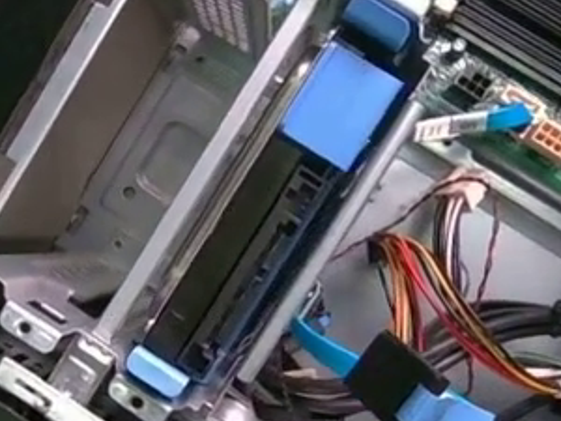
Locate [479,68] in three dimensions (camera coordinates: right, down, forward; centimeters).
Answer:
(8.4, -6.0, 33.4)

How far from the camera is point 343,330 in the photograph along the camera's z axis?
0.347 m

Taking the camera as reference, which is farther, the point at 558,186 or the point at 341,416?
the point at 558,186

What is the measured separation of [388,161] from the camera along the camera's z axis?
20.7cm

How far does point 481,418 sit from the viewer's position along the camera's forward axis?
161mm

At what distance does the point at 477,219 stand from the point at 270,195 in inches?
6.83

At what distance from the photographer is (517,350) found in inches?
13.14

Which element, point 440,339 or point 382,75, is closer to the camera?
point 382,75

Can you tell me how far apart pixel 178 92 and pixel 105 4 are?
6.59 inches

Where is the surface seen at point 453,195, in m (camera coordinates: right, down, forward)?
(0.074, -0.006, 0.332)

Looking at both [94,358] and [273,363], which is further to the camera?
[273,363]

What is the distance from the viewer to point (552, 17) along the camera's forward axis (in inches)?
13.17

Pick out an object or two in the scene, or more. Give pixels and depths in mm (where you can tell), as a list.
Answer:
- metal cage [210, 188]: 202 mm
- flat blue cable [417, 403]

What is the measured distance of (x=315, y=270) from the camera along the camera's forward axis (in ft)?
0.669

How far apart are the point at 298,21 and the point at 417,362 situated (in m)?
0.099

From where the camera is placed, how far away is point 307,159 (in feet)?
0.654

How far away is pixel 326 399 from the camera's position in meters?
0.280

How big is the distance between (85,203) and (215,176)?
0.167 m
